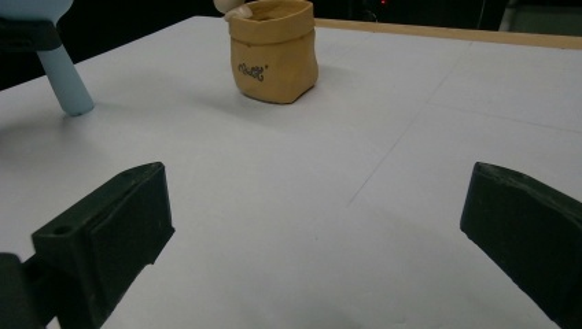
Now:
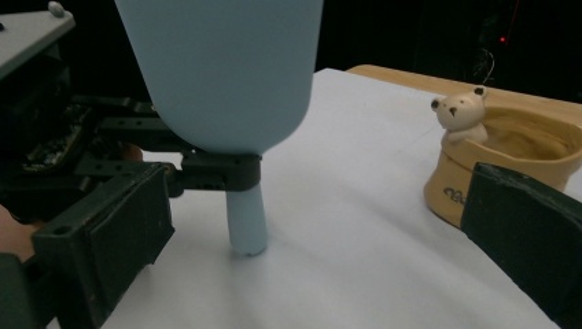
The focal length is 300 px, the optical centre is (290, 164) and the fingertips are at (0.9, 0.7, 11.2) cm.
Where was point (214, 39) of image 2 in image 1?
out of view
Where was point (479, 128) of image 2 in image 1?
[243, 6]
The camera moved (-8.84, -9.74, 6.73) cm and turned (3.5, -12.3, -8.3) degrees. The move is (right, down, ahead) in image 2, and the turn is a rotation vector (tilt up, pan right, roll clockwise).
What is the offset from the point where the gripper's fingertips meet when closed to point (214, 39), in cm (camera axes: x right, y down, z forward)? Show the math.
In image 1: out of view, so can't triangulate
Depth by eye ≈ 11.5 cm
Right of the camera = (x - centre x) × depth / focal length = (214 - 290) × 11.5 / 300 = -2.9 cm
Down from the camera = (y - centre y) × depth / focal length = (39 - 164) × 11.5 / 300 = -4.8 cm
From the fingertips = (right, down, depth) - fingertips = (-2.9, -4.8, 11.5) - (0.9, 0.7, 11.2) = (-3.8, -5.5, 0.3) cm
Is that point where the fingertips would close? no
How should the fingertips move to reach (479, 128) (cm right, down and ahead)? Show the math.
In image 1: (243, 6)
Lens distortion: small
With the camera's turn undone = (243, 6) rotated by (-3.5, 12.3, 8.3) degrees = (329, 29)
Parallax in x = 329 - 479 = -150 px
Pixels from centre = 329 - 290 = 39 px
Depth = (focal length × move right - pixels from centre × move ahead) / parallax = (300 × (-8.84) - 39 × 6.73) / (-150) = (-2652 - 262.47) / (-150) = -2914.47 / (-150) = 19.4 cm
Right of the camera ≈ 12.4 cm
Down from the camera ≈ -2.4 cm
From the fingertips = (right, down, depth) - fingertips = (12.4, -2.4, 19.4) - (0.9, 0.7, 11.2) = (11.5, -3.1, 8.2) cm
Is that point where the fingertips would close? no
